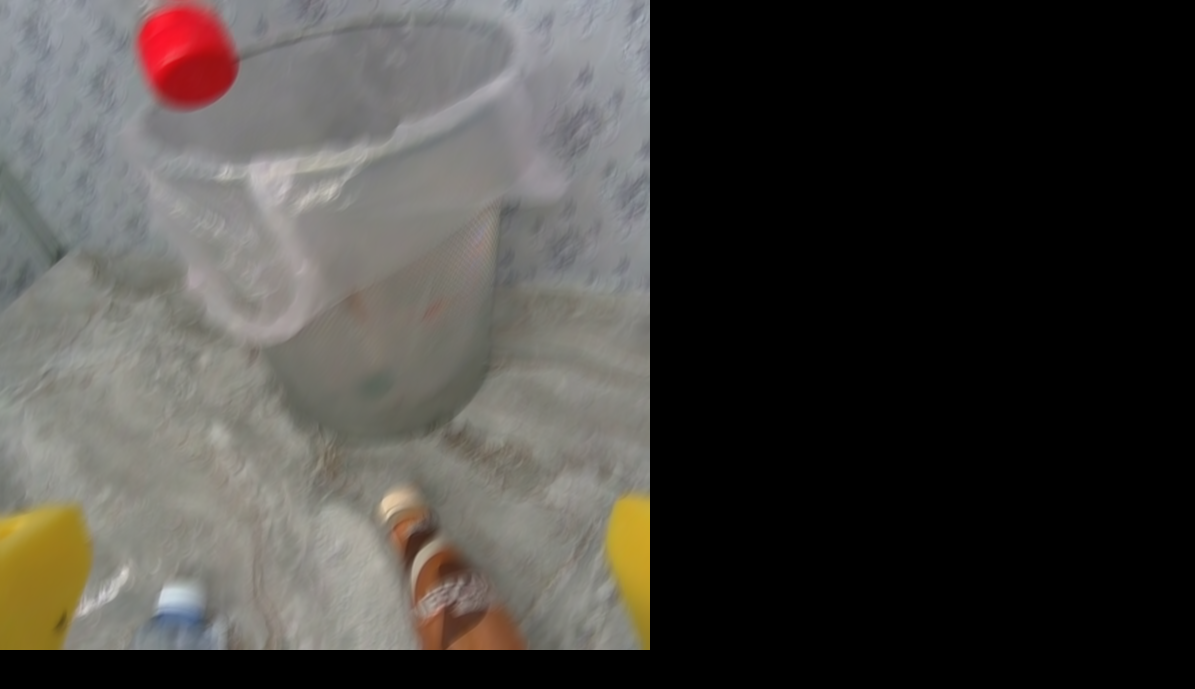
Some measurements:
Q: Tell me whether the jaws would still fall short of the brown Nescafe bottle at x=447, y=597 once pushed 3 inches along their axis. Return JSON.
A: {"answer": true}
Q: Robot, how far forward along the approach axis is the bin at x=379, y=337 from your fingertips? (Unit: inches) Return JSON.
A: {"answer_in": 10.9}
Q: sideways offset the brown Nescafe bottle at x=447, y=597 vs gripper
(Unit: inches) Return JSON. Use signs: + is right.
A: {"right_in": 2.4}
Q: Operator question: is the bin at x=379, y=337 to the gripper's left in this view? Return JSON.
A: {"answer": false}
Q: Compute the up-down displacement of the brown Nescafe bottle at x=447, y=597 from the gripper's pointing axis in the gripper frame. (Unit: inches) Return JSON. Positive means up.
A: {"up_in": -8.1}
